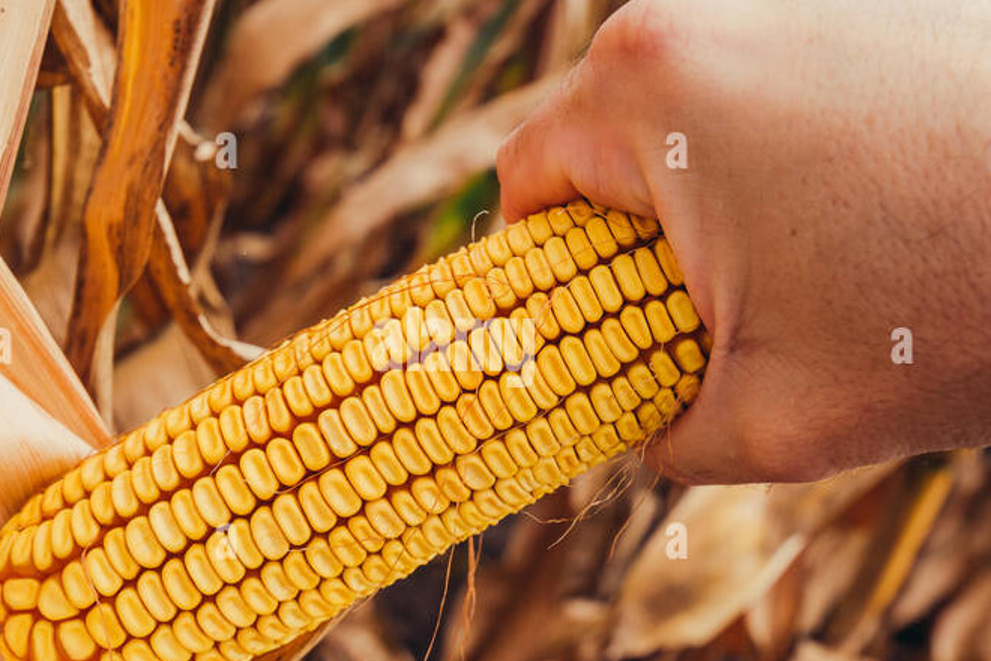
- How wide is the corn cob from the gripper's point of view (m)? Format: JSON
- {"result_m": 0.048}
- distance camera the corn cob
Give it in m. Format: JSON
- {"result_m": 0.242}
